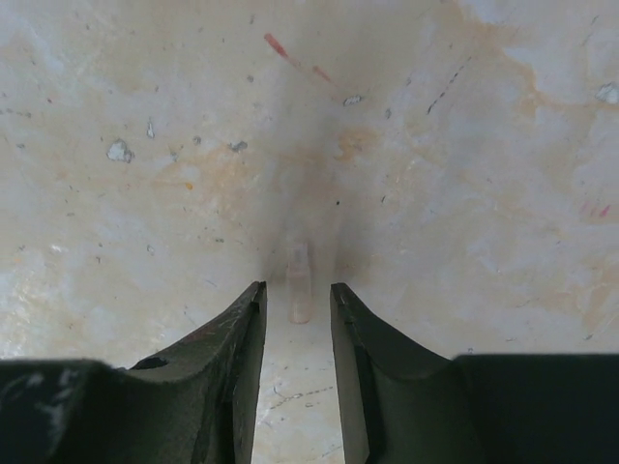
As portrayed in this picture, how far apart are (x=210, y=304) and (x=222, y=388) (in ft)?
0.306

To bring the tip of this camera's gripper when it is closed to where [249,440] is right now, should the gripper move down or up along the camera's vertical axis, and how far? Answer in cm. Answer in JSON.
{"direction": "down", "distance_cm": 3.6}

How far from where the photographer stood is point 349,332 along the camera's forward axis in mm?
94

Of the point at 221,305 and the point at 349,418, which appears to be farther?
the point at 221,305

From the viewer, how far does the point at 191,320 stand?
6.42 inches

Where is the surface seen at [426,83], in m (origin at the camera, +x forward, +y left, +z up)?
(0.126, -0.039, 0.051)

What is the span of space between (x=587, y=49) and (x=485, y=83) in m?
0.033

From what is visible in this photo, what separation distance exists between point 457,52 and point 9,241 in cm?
18.2

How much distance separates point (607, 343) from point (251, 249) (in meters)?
0.160

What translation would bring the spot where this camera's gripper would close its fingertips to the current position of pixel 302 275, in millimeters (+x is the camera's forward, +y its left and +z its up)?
(5, -1, 4)

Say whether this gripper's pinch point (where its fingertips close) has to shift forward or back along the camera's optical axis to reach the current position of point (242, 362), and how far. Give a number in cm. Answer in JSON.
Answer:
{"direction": "back", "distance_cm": 6.1}

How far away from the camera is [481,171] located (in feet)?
0.448

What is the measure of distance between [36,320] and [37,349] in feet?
0.054

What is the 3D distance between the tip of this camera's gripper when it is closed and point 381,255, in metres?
0.034

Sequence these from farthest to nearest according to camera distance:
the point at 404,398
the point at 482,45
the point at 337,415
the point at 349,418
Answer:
the point at 337,415, the point at 482,45, the point at 349,418, the point at 404,398

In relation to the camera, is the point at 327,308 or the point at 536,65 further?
the point at 327,308

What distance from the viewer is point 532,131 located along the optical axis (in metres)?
0.131

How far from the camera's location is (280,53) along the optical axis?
12.3 centimetres

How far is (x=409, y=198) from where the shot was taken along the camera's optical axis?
0.141m

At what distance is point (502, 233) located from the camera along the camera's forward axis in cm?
14.5

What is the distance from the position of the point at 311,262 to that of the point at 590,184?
10.7 centimetres

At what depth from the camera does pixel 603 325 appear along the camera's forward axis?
0.526ft

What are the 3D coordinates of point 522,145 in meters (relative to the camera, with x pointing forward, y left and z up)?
(0.133, -0.075, 0.032)

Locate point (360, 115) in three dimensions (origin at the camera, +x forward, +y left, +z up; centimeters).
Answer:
(13.0, -1.7, 4.1)

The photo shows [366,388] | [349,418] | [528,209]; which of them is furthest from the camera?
[528,209]

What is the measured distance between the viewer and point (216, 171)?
13.8 cm
